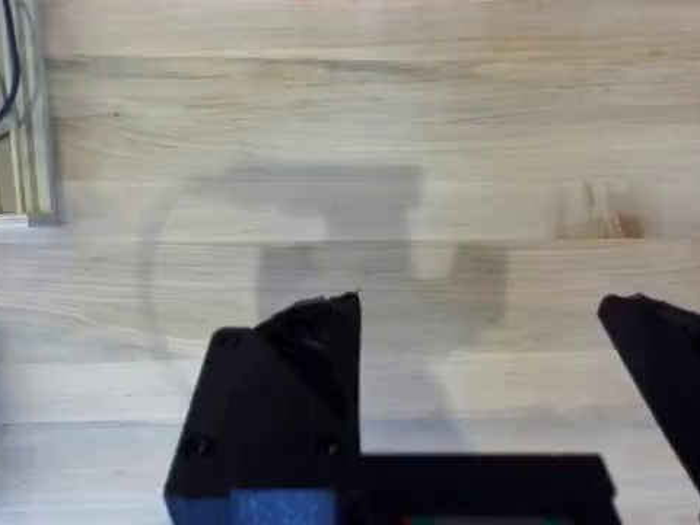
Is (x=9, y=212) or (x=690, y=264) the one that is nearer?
(x=9, y=212)

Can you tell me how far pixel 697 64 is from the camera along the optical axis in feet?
1.37

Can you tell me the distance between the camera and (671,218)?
16.74 inches

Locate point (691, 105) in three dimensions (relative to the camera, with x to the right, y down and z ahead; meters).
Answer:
(0.273, -0.125, 0.420)

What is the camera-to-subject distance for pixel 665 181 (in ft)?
1.39

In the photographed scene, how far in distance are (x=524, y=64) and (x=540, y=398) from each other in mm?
266

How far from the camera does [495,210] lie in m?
0.42

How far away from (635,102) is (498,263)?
0.17 m

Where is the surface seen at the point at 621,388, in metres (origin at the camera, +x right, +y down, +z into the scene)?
(0.224, 0.104, 0.432)

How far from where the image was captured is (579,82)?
414 millimetres

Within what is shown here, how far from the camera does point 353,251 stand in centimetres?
41.3

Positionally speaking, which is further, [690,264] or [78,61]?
[690,264]

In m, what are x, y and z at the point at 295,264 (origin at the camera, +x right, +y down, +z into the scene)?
(-0.042, 0.002, 0.412)

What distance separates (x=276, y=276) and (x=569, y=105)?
0.871ft

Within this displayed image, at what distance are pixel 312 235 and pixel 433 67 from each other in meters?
0.16

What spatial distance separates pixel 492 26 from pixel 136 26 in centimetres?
26.6

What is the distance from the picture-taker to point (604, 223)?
1.386 feet

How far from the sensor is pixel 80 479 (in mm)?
414

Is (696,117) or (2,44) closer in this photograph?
(2,44)

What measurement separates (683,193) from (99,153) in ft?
1.50

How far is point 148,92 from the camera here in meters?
0.40
